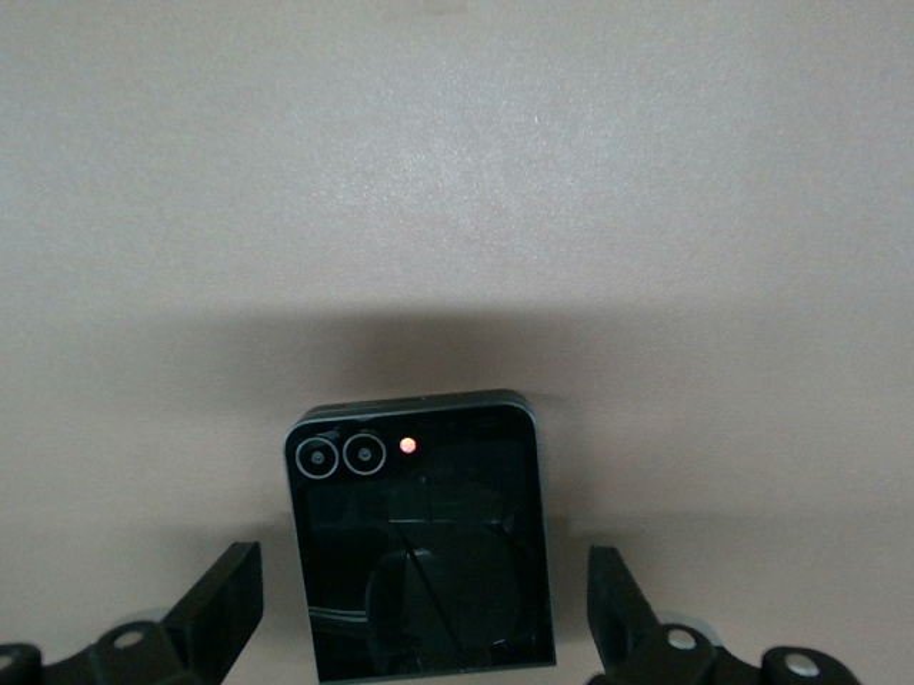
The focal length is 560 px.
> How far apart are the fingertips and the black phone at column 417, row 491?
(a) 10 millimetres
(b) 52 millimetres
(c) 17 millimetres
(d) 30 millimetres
(d)
